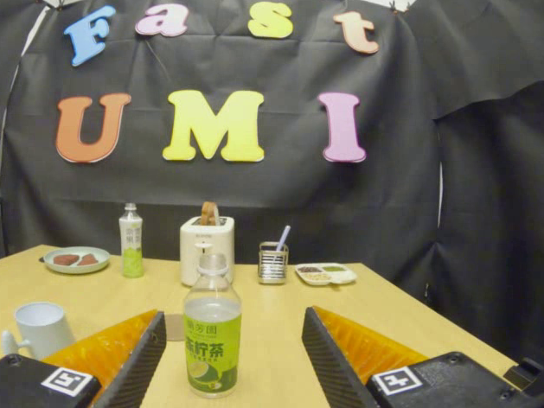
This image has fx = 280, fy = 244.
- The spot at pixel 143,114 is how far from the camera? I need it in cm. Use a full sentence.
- Along the camera's viewing axis, the spot at pixel 143,114 is 82.9 cm out.
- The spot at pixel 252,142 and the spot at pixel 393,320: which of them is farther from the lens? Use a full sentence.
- From the camera's viewpoint, the farther of the spot at pixel 252,142 and the spot at pixel 393,320 is the spot at pixel 252,142.
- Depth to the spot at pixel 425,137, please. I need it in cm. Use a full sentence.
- The spot at pixel 425,137 is at a depth of 93.1 cm.
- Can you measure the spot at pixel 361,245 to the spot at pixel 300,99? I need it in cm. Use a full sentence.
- From the spot at pixel 361,245 to the spot at pixel 300,99 it is 61.7 cm.
